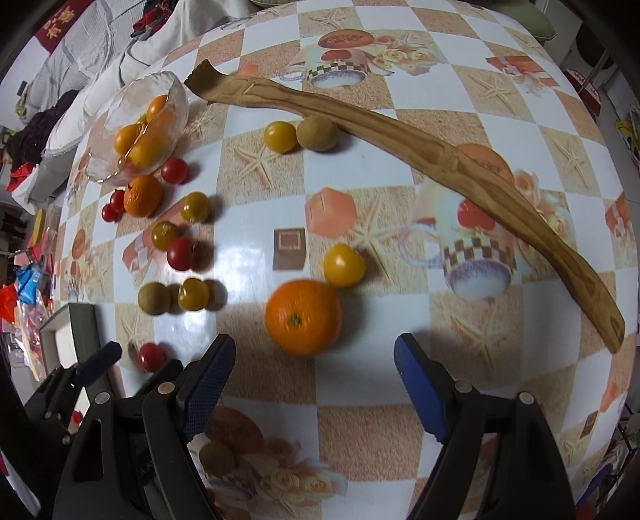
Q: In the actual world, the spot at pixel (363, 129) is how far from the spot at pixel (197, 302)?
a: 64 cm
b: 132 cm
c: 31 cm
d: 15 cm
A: d
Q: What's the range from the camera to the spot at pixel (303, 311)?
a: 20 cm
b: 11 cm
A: b
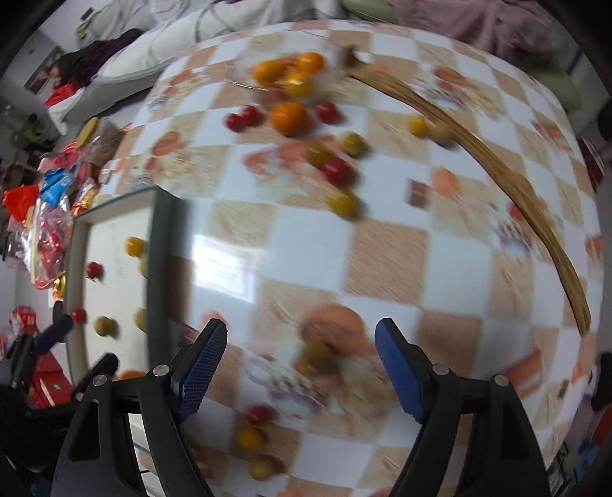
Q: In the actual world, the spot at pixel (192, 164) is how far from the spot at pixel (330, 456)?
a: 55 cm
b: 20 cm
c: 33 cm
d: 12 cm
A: c
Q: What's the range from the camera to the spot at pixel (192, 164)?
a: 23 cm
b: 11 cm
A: a
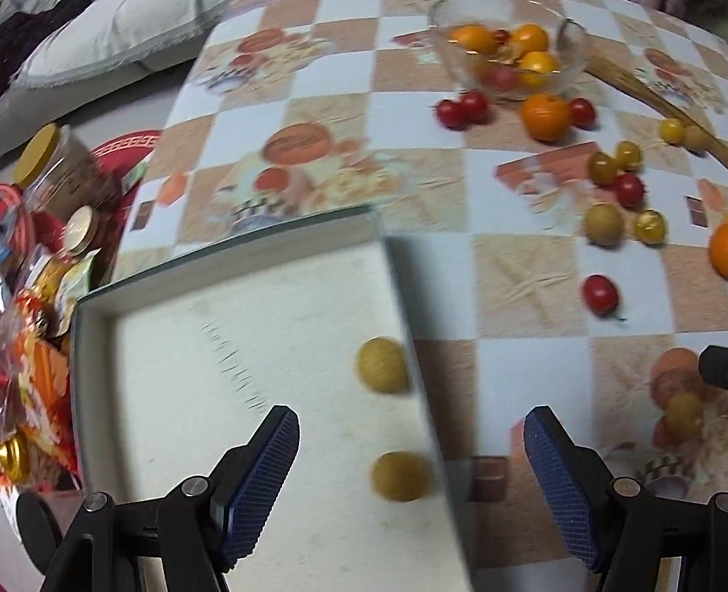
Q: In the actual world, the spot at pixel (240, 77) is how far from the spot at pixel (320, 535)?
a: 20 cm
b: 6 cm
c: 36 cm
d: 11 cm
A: c
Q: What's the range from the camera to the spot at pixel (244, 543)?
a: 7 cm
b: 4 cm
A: a
